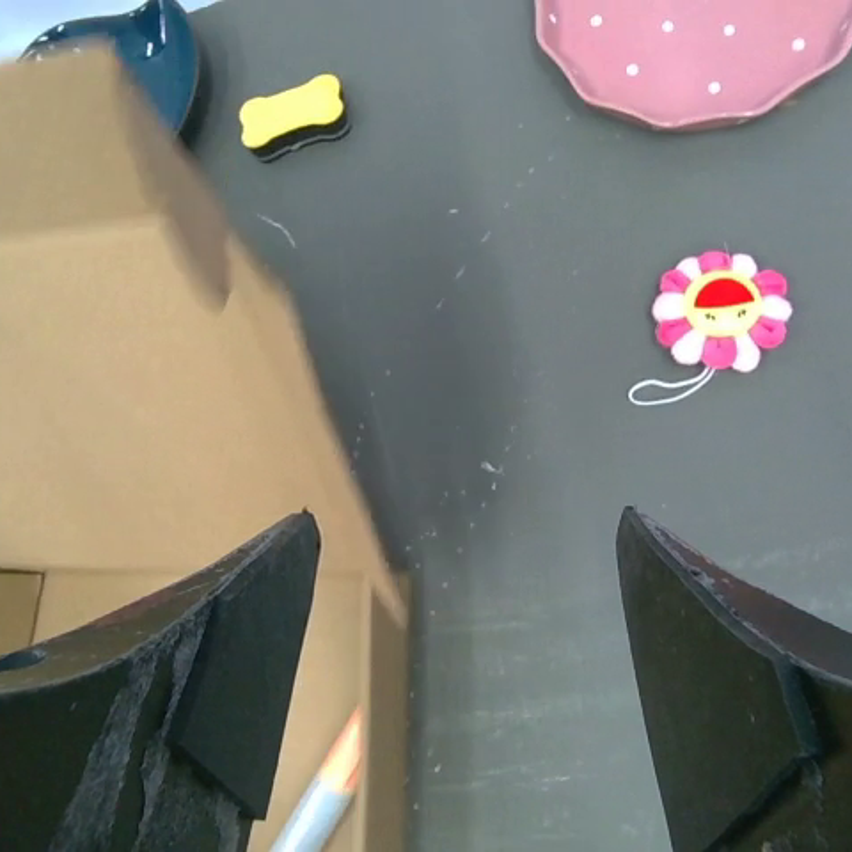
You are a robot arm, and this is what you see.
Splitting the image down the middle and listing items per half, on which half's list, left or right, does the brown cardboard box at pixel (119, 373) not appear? right
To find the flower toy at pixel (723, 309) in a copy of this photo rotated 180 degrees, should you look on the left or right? left
